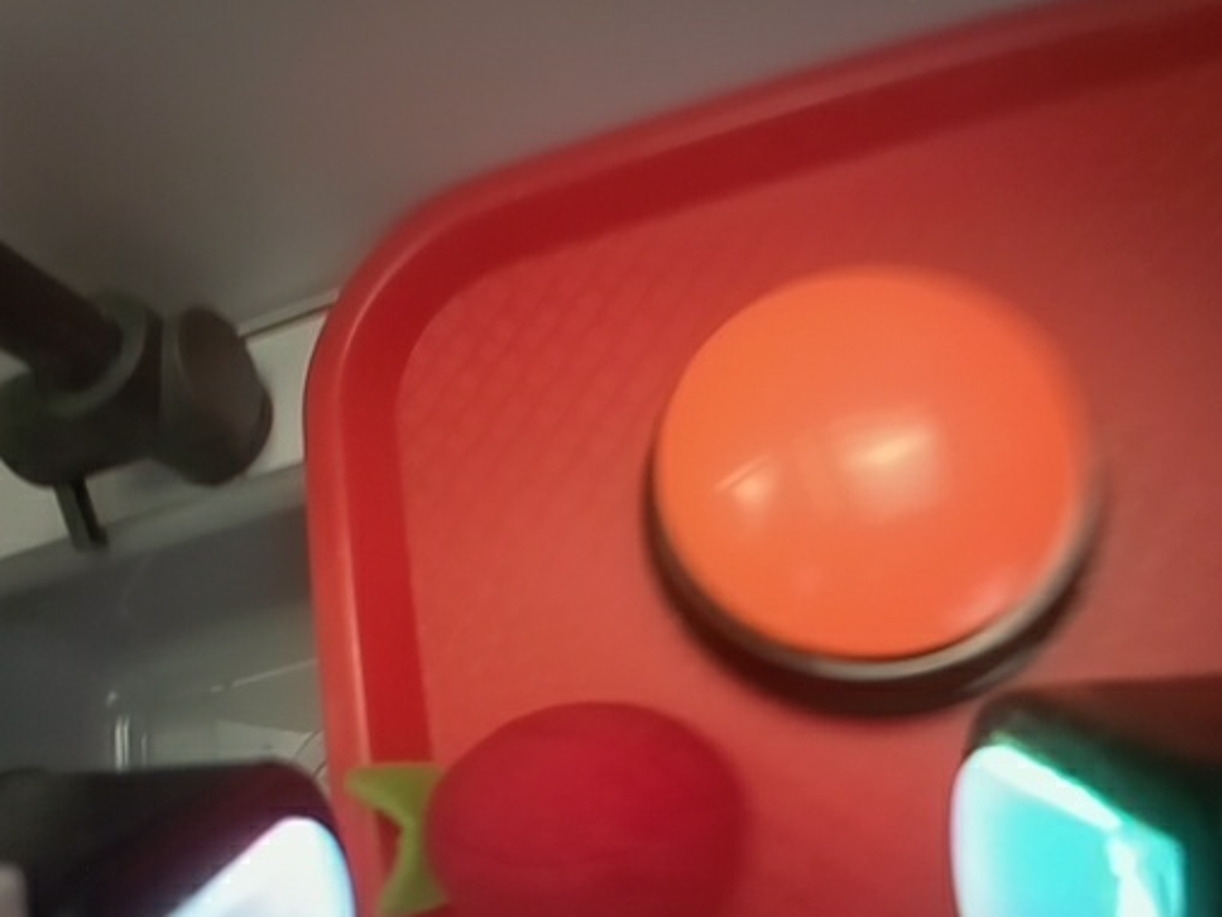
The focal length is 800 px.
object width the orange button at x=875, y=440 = 7.2 cm
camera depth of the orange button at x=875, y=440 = 13.1 cm
